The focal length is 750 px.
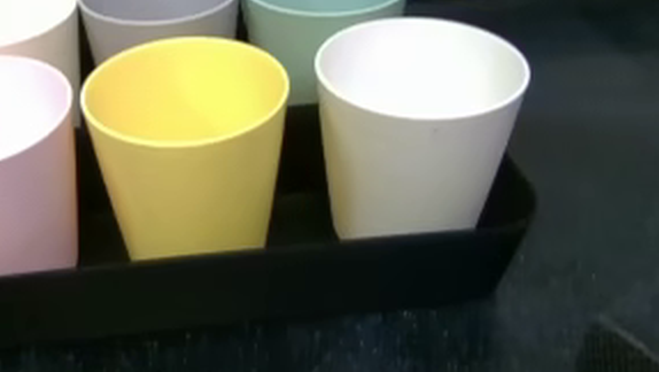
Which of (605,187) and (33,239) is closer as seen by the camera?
(33,239)

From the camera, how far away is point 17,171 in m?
0.230

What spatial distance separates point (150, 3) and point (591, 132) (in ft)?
0.771

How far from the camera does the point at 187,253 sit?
0.879ft

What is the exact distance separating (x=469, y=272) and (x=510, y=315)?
25mm

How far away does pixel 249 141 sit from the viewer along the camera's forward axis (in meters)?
0.241

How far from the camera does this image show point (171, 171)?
0.770ft

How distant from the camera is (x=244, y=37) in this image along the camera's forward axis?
0.366 meters

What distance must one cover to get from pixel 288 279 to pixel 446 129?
0.078m

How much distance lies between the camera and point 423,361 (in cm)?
28.7

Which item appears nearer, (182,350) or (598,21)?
(182,350)

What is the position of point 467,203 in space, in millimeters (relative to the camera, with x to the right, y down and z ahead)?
(48, 6, 287)

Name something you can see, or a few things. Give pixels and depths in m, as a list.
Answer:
- white cup (423, 122): 0.253 m
- yellow cup (189, 148): 0.227 m

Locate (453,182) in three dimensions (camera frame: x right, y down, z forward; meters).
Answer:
(0.041, -0.002, 0.274)

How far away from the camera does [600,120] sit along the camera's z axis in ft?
1.378

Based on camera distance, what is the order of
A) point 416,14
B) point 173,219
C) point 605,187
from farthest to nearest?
point 416,14 → point 605,187 → point 173,219

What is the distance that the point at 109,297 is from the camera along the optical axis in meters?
0.263

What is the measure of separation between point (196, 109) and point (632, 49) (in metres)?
0.305
